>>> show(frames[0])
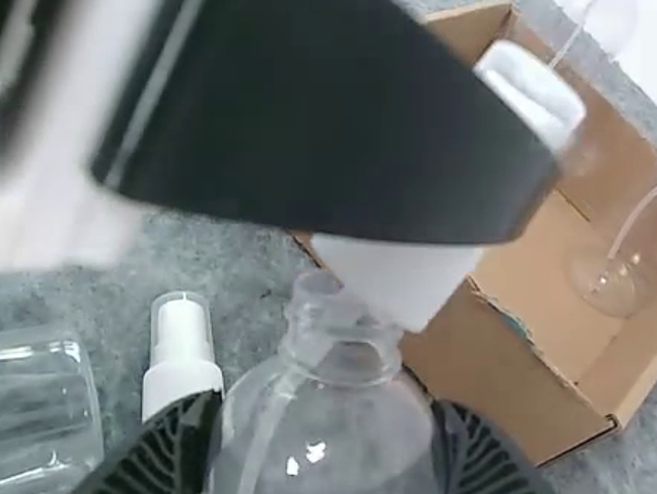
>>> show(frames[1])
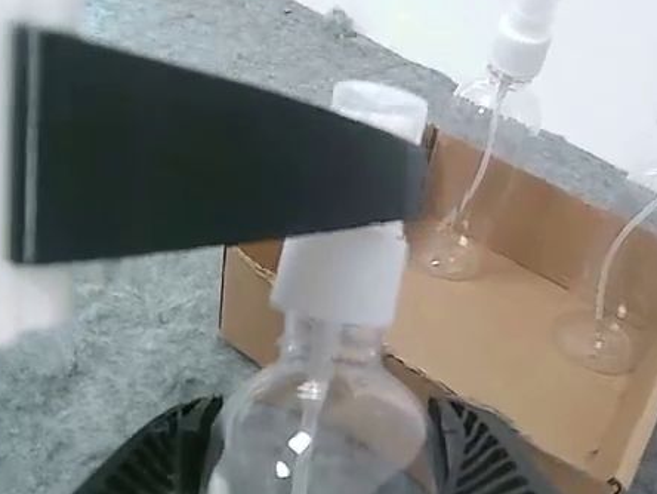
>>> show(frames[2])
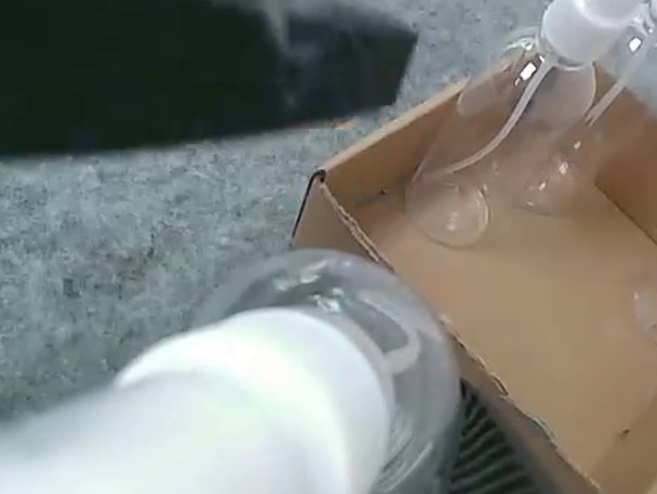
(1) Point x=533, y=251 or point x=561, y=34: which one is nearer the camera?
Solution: point x=561, y=34
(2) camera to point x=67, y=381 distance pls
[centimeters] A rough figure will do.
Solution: around 24 cm
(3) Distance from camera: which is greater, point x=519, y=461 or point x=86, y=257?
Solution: point x=86, y=257
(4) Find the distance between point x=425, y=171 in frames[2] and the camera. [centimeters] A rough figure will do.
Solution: around 30 cm
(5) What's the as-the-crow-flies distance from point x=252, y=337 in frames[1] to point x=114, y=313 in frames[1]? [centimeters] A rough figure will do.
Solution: around 7 cm
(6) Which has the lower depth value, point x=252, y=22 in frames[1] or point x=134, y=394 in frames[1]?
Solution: point x=134, y=394 in frames[1]
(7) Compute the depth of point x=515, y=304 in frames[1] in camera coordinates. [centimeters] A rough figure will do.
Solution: around 34 cm
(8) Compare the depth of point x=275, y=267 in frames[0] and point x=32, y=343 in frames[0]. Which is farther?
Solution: point x=275, y=267 in frames[0]
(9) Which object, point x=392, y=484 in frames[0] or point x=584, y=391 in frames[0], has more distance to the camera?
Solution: point x=584, y=391 in frames[0]
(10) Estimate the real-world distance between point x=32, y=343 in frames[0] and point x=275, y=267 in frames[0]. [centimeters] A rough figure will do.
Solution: around 9 cm
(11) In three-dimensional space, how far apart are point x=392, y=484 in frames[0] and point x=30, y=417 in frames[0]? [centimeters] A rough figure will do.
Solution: around 12 cm
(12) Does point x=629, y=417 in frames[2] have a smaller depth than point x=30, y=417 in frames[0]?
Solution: no
